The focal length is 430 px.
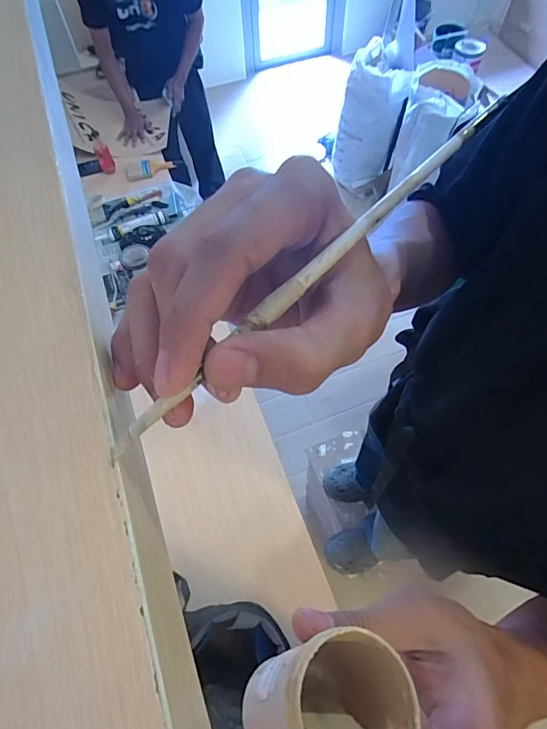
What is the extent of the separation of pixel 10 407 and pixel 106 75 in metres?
2.369

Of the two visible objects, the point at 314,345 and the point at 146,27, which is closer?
the point at 314,345

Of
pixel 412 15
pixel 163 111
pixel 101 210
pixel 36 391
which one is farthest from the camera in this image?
pixel 412 15

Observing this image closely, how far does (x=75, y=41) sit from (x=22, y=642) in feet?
8.458

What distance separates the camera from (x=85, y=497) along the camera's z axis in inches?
4.69

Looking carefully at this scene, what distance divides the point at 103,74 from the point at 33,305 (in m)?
2.382

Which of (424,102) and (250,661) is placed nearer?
(250,661)

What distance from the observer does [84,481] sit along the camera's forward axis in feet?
0.398

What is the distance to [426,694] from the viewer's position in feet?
0.544

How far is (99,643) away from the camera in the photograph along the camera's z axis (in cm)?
10.2

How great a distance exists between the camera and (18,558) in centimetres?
11.1

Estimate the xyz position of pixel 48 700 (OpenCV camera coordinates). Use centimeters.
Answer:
(-5.1, 7.6, 9.7)

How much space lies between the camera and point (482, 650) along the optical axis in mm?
186

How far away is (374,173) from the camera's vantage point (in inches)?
101.56

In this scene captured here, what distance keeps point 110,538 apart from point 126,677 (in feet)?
0.104

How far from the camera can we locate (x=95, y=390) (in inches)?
5.32

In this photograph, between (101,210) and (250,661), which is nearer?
(250,661)

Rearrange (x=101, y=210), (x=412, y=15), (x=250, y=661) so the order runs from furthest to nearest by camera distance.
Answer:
(x=412, y=15) → (x=101, y=210) → (x=250, y=661)

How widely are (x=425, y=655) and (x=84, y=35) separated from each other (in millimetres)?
2633

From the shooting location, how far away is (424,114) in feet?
6.259

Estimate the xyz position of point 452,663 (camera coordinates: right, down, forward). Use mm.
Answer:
(73, 121, 174)

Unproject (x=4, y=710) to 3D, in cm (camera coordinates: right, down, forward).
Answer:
(-6.0, 7.8, 9.6)

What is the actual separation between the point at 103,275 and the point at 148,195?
0.407 metres
